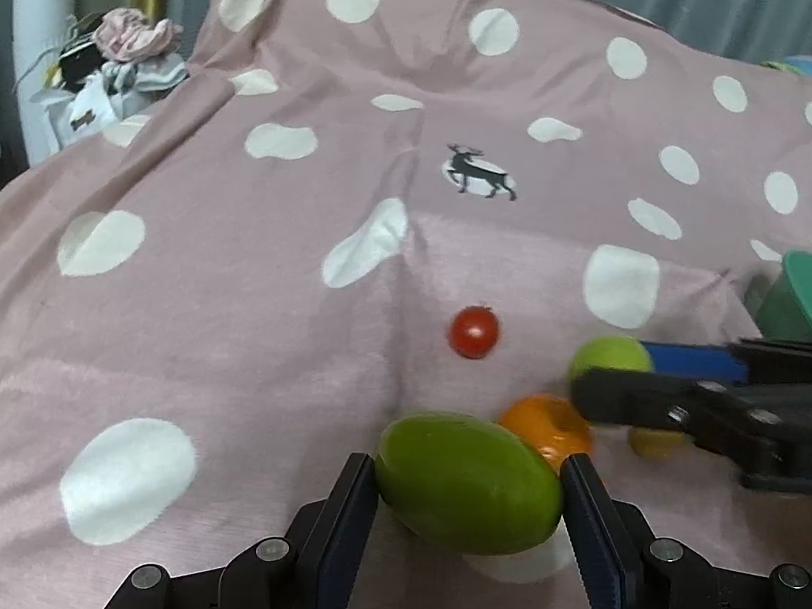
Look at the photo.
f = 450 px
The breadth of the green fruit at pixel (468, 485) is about 3 cm.
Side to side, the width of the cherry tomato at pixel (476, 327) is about 3 cm.
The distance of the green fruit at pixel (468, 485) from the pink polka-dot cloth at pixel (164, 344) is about 19 cm.
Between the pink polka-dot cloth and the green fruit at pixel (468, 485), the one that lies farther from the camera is the pink polka-dot cloth.
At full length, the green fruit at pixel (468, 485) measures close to 5 cm.
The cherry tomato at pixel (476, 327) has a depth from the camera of 24 cm.
